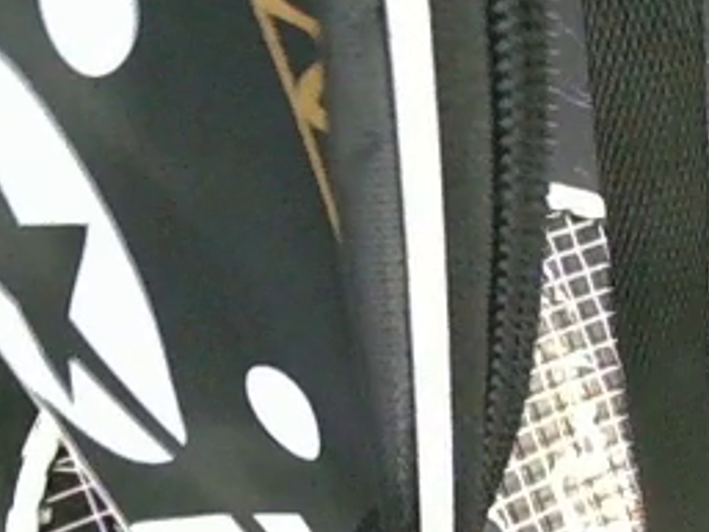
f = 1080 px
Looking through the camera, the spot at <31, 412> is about 290 millimetres away.
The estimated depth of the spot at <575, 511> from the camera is 328 millimetres.
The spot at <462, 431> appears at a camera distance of 107 millimetres.
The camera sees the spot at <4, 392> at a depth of 288 millimetres.
